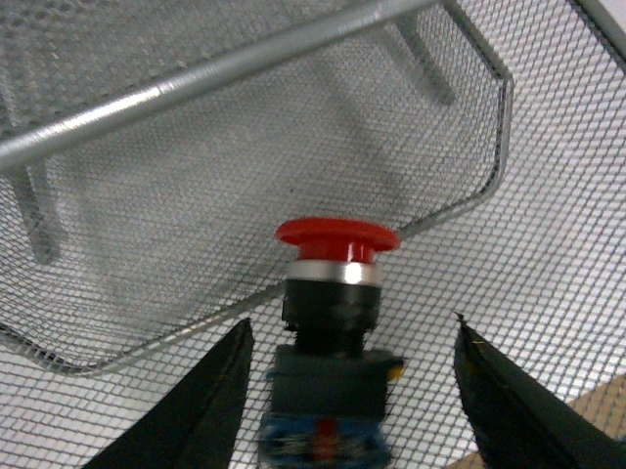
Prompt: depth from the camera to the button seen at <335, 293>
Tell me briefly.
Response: 11.3 cm from the camera.

